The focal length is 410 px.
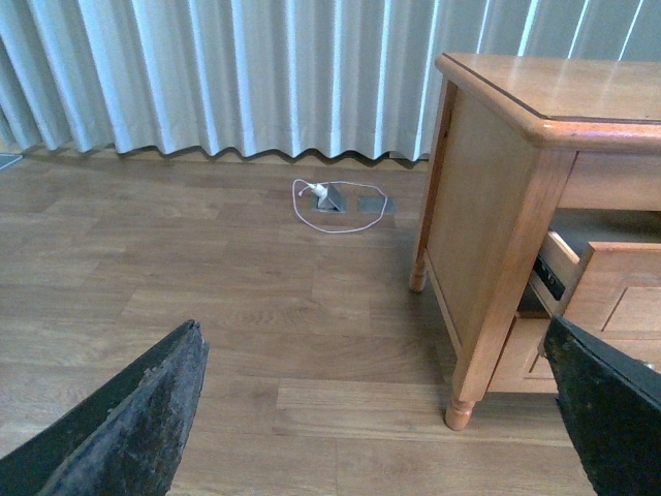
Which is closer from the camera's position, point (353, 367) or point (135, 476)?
point (135, 476)

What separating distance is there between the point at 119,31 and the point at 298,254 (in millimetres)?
1046

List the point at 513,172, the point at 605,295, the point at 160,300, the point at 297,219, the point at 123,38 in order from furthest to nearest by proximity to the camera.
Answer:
1. the point at 123,38
2. the point at 297,219
3. the point at 160,300
4. the point at 513,172
5. the point at 605,295

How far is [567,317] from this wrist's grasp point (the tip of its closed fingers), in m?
0.394

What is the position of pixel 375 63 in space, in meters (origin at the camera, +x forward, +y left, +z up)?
(1.436, -0.158, 0.666)

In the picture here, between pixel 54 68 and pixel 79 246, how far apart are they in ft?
2.483

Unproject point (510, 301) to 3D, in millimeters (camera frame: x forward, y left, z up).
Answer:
(502, -220, -58)

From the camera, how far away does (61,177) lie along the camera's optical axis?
1.469 metres

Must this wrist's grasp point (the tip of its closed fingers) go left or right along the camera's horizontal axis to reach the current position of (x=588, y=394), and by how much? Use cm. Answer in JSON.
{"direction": "right", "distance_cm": 4.3}

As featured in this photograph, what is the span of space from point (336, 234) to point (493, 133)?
2.351 feet

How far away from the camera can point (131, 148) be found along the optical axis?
5.394 feet

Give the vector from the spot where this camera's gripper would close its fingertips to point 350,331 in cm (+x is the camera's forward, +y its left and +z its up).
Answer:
(76.7, -3.3, -14.4)

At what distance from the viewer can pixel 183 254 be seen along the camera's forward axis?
1086 millimetres

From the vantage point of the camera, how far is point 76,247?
43.29 inches

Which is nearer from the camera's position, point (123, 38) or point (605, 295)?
point (605, 295)

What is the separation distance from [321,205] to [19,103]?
1230 millimetres

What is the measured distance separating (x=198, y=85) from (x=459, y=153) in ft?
3.754

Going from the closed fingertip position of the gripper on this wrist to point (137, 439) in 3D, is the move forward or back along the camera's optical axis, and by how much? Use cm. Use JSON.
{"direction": "back", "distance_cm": 3.1}

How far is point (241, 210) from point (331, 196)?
0.961ft

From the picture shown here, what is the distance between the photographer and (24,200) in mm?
1312

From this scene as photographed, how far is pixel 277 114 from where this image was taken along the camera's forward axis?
1.564 metres

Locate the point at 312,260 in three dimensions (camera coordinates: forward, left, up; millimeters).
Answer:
(1081, 47, -19)

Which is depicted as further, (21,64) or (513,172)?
(21,64)

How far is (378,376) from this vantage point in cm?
76.7

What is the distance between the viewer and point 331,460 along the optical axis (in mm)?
628

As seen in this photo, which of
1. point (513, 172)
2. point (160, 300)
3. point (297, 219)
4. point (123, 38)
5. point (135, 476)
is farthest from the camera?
point (123, 38)

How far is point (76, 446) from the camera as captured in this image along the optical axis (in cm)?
6.1
